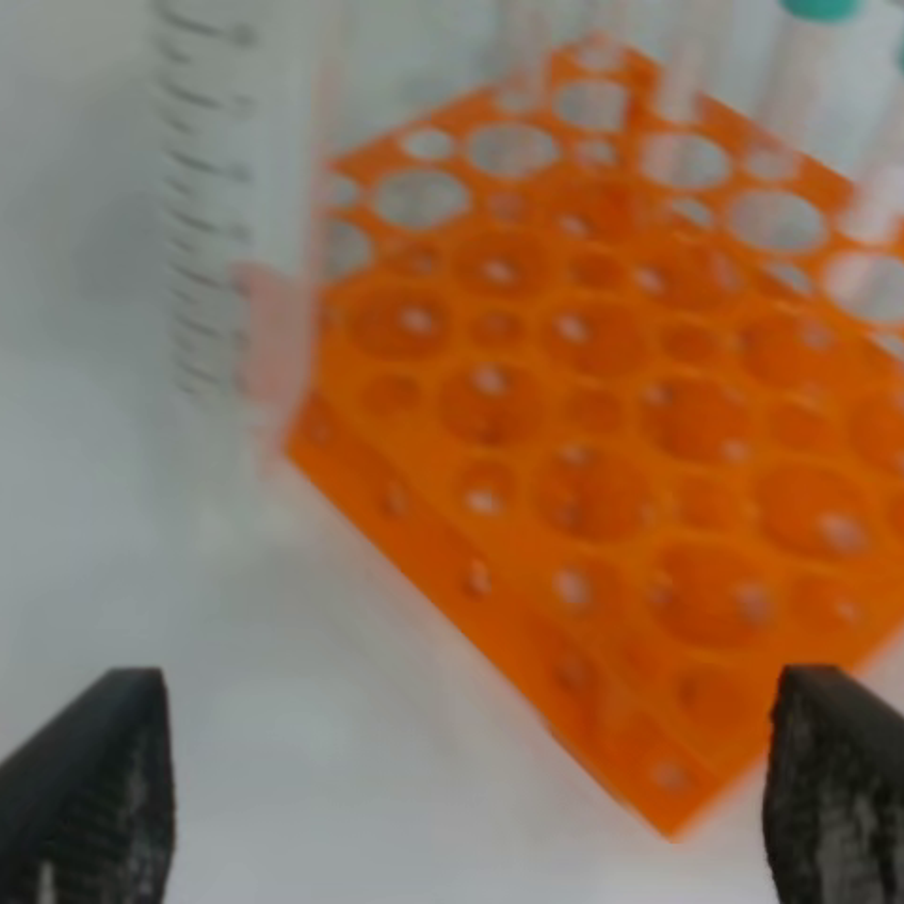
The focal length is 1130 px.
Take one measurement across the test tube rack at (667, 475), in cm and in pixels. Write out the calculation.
Physical size ≈ 17.6 cm
Edge pixels: (418, 586), (845, 180)
Apparent size = √((845 − 418)² + (586 − 180)²) = 589 px
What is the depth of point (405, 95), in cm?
46.9
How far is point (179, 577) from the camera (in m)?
0.322
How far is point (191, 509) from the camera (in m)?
0.336
